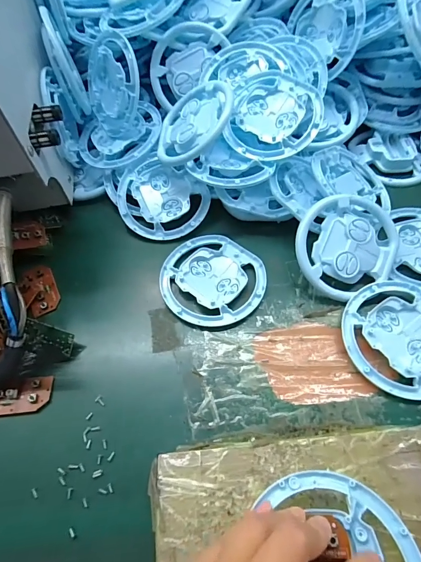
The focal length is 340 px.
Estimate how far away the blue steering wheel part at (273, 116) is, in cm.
36.2
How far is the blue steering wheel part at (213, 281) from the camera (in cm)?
34.2
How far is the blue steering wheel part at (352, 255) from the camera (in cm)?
33.0
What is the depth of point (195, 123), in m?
0.361
